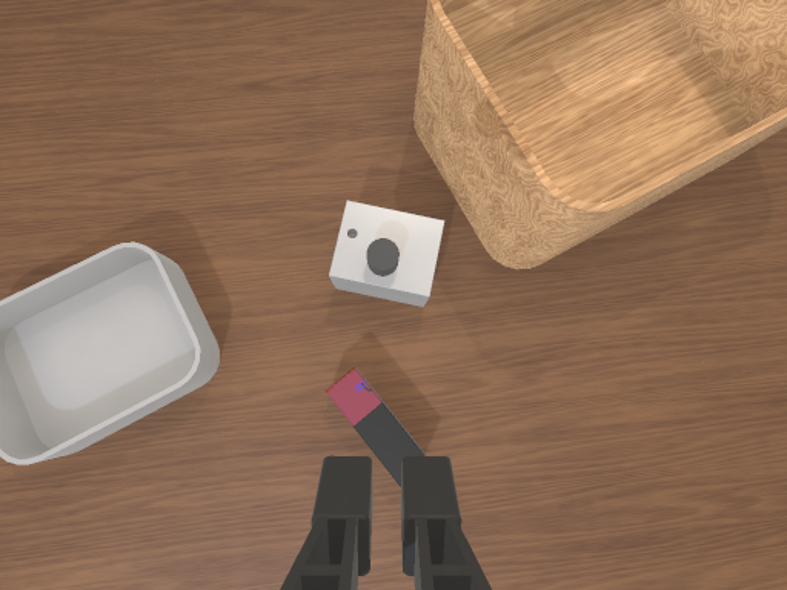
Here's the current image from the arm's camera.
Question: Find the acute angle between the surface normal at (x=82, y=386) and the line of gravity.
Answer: 0 deg.

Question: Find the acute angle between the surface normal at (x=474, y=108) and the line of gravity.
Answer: 90 deg.

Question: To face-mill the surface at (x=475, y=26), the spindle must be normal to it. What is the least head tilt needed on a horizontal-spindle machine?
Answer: 0 deg.

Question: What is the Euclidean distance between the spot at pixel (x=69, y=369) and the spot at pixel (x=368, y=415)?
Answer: 0.239 m.

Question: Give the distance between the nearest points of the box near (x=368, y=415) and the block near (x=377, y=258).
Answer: 0.059 m.

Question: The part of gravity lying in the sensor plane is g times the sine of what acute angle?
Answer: 10 deg.

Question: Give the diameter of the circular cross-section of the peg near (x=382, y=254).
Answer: 0.022 m.

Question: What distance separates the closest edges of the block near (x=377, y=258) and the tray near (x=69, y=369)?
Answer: 0.104 m.

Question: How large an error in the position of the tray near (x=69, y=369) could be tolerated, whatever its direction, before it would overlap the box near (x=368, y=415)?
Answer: 0.091 m.

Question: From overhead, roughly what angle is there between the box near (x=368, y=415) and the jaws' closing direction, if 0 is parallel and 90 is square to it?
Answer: 50 deg.

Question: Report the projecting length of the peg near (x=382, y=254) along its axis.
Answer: 0.020 m.

